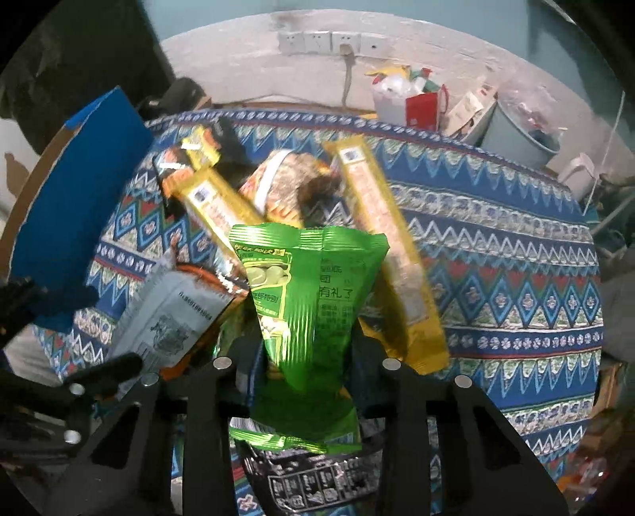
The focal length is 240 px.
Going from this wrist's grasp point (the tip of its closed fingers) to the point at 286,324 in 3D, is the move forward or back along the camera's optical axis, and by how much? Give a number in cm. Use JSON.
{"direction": "back", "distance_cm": 3.9}

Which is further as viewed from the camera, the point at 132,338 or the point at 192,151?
the point at 192,151

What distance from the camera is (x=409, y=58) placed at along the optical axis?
49.7 centimetres

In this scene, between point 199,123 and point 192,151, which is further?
point 199,123

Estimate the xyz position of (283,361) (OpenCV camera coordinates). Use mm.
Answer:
(-9, 40, 87)

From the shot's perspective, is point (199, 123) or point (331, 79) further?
point (331, 79)

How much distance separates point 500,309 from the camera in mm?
167

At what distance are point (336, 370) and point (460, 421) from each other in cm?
5.2

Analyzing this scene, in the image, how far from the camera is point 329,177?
7.91 inches

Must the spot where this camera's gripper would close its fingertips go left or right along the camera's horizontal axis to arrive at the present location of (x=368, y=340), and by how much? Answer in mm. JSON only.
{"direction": "right", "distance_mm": 23}

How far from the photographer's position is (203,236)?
0.219 meters

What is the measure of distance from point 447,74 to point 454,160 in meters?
0.592

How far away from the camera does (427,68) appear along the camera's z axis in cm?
49.9

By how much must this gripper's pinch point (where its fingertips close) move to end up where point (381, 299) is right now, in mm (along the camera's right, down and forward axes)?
(55, -5, 48)

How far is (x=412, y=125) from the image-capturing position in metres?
0.518

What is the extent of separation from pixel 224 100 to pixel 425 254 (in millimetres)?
1015

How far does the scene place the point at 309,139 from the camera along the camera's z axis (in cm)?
23.9

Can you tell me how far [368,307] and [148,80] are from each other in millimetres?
1056

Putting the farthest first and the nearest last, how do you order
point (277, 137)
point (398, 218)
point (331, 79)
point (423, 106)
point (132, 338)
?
1. point (331, 79)
2. point (423, 106)
3. point (277, 137)
4. point (398, 218)
5. point (132, 338)

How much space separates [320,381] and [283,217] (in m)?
0.121

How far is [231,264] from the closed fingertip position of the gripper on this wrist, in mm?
78

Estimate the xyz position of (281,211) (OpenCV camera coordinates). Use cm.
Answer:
(-1.9, -3.3, 17.7)

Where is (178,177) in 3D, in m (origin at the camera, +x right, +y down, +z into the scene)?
(-0.128, -0.079, 0.211)

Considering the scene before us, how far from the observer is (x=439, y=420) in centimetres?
6.0

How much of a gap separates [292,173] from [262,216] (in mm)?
40

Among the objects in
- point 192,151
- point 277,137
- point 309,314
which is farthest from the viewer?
point 277,137

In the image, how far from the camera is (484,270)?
0.601 ft
